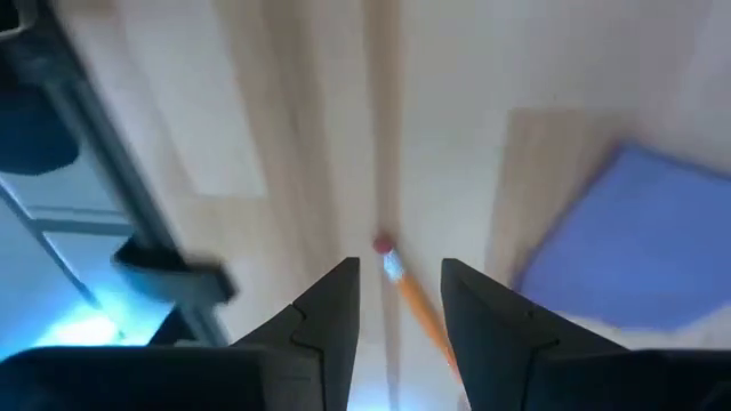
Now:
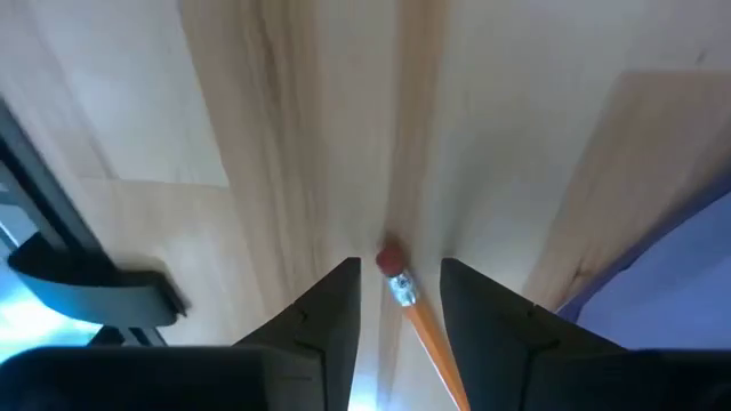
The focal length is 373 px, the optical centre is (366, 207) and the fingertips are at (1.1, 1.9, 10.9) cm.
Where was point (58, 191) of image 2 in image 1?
[150, 204]
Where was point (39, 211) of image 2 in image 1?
[136, 219]
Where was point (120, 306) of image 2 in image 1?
[188, 292]
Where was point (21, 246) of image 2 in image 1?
[121, 247]
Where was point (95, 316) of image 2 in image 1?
[168, 301]
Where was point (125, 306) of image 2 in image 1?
[191, 292]
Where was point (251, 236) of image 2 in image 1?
[284, 233]
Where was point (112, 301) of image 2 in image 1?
[182, 288]
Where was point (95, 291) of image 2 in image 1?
[169, 282]
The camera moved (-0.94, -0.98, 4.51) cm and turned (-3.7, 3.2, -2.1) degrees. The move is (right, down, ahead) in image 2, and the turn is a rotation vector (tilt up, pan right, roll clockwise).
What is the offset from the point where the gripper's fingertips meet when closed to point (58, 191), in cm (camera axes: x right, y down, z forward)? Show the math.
Same point in image 1: (150, 204)
Lens distortion: small
Without the rotation = (150, 204) rotated by (3.7, -3.2, 2.1) degrees = (121, 171)
Shift in x = 121 - 58 = 63 px
Pixels from centre = 121 - 366 = -245 px
Depth = (focal length * move right - pixels from centre * move ahead) / shift = (373 * (-0.94) - (-245) * 4.51) / 63 = (-350.62 - (-1104.95)) / 63 = 754.33 / 63 = 12.0 cm
Right of the camera ~ -10.1 cm
Down from the camera ~ -0.5 cm
Offset = (right, down, depth) - fingertips = (-10.1, -0.5, 12.0) - (1.1, 1.9, 10.9) = (-11.2, -2.4, 1.1) cm
Between the fingers? no
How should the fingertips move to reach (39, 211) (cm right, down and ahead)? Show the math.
Same point in image 1: (136, 219)
Lens distortion: small
Without the rotation = (136, 219) rotated by (3.7, -3.2, 2.1) degrees = (106, 186)
Shift in x = 106 - 39 = 67 px
Pixels from centre = 106 - 366 = -260 px
Depth = (focal length * move right - pixels from centre * move ahead) / shift = (373 * (-0.94) - (-260) * 4.51) / 67 = (-350.62 - (-1172.6)) / 67 = 821.98 / 67 = 12.3 cm
Right of the camera ~ -11.0 cm
Down from the camera ~ 0.1 cm
Offset = (right, down, depth) - fingertips = (-11.0, 0.1, 12.3) - (1.1, 1.9, 10.9) = (-12.1, -1.8, 1.4) cm
Between the fingers? no
